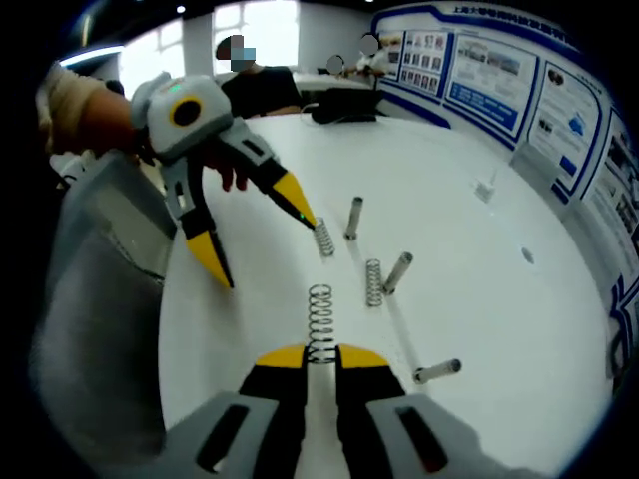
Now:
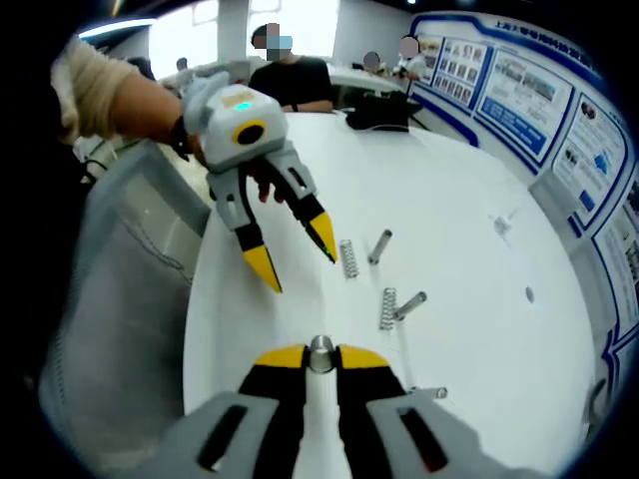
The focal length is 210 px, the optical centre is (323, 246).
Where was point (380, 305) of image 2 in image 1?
[365, 280]
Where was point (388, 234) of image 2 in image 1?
[359, 200]
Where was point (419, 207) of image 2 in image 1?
[394, 182]
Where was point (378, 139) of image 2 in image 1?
[346, 129]
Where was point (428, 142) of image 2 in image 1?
[396, 126]
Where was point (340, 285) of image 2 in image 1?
[319, 266]
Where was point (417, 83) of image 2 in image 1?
[384, 80]
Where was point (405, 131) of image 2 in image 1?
[373, 120]
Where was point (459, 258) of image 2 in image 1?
[444, 226]
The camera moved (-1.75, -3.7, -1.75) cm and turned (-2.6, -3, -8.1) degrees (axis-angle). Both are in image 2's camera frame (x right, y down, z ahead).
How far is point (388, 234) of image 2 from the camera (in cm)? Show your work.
In image 1: (359, 200)
Lens distortion: small
With the camera's turn undone = (359, 200) rotated by (2.6, 3, 8.1) degrees = (378, 196)
Parallax in y = 196 - 234 = -38 px
Pixels from centre = 196 - 246 = -50 px
Depth = (focal length * move down - pixels from centre * move ahead) / parallax = (210 * (-3.7) - (-50) * (-1.75)) / (-38) = (-777 - 87.5) / (-38) = -864.5 / (-38) = 22.8 cm
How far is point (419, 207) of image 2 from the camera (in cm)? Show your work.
In image 1: (394, 182)
Lens distortion: too large to triangulate
Depth ≈ 36.0 cm
